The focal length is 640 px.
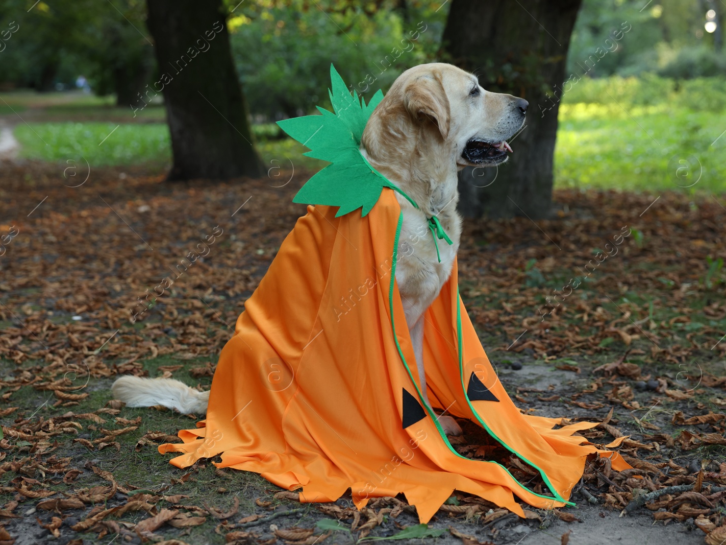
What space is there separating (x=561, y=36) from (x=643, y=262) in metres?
2.87

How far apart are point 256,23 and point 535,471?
60.9ft

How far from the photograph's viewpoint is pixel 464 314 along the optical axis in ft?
12.2

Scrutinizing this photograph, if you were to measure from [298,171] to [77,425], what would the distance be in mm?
10498

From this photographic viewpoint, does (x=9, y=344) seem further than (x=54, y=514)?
Yes

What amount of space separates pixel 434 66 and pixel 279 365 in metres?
1.84

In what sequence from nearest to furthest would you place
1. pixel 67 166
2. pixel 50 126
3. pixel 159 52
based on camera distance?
1. pixel 159 52
2. pixel 67 166
3. pixel 50 126

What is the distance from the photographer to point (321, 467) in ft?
10.5

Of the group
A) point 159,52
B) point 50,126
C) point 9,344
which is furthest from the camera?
point 50,126

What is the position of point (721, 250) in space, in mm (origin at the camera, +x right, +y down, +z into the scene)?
(3990, -250, 7002)

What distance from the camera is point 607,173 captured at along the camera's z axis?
12162 mm

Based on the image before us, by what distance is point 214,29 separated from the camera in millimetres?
11483

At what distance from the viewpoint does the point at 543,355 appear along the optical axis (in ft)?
16.0

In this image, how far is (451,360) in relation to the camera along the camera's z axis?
381 cm

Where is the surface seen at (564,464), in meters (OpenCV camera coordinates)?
(1.01, 0.97, 3.19)

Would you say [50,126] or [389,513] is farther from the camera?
[50,126]

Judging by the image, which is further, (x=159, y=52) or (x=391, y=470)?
(x=159, y=52)

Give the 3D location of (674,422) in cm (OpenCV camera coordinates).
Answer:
(185, 89, 375)

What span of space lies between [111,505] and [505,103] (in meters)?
2.89

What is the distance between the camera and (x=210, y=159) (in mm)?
12121

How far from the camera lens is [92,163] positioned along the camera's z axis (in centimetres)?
1644

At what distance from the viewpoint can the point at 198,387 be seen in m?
4.31

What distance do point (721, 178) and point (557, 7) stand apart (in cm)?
523
